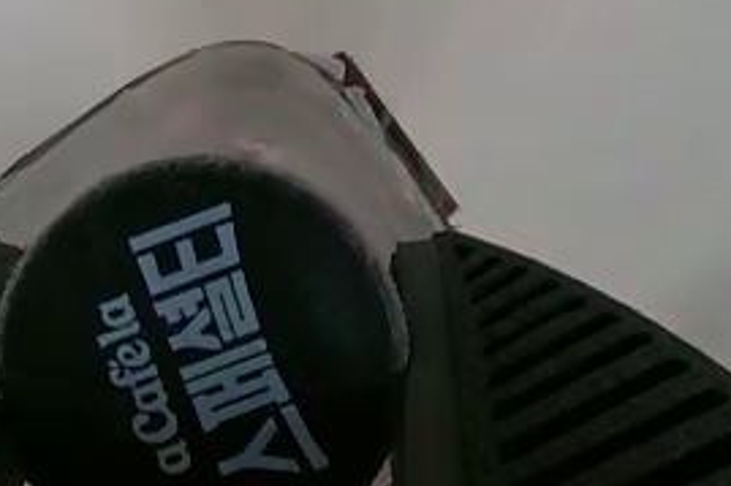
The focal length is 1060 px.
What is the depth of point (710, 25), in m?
0.335
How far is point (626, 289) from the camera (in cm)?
32.1
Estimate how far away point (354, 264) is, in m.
0.101
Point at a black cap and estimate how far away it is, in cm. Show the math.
Position in the image: (199, 359)
Edge pixels: (5, 404), (402, 325)
Apparent span = √((402 − 5)² + (404 − 325)²) = 405 px
Actual span ≈ 3.9 cm
Distance from the camera = focal length × actual span ÷ apparent span = 1060 × 3.9 ÷ 405 = 10.2 cm
